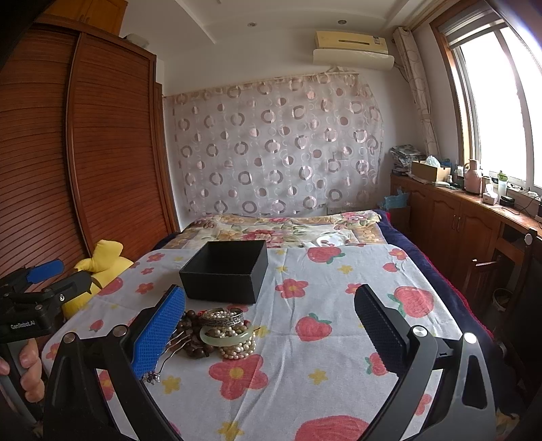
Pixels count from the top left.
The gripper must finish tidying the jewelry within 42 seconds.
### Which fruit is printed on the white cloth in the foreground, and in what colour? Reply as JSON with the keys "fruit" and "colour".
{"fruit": "strawberry", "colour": "red"}

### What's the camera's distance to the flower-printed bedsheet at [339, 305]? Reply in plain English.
Depth: 11.4 inches.

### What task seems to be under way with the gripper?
The gripper seems to be about to pick up the pile of jewelry, perhaps to put it in the open box.

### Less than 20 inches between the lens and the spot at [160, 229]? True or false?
false

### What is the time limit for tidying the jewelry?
42 seconds

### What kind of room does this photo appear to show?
It appears to be a bedroom with wooden cabinets and a large window.

